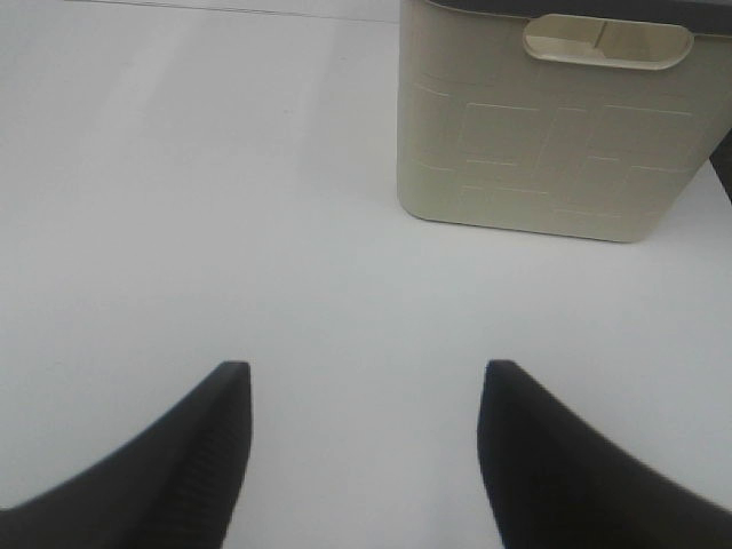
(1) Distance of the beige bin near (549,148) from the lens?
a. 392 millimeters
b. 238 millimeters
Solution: a. 392 millimeters
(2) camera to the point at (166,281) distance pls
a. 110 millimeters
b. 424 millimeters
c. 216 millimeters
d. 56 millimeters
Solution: b. 424 millimeters
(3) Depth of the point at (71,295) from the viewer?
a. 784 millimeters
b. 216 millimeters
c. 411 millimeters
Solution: c. 411 millimeters
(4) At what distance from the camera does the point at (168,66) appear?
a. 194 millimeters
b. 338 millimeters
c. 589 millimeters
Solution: c. 589 millimeters
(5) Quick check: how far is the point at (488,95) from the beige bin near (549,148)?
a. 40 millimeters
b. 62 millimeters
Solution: b. 62 millimeters
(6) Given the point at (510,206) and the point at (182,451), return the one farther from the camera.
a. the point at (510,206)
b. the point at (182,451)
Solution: a. the point at (510,206)
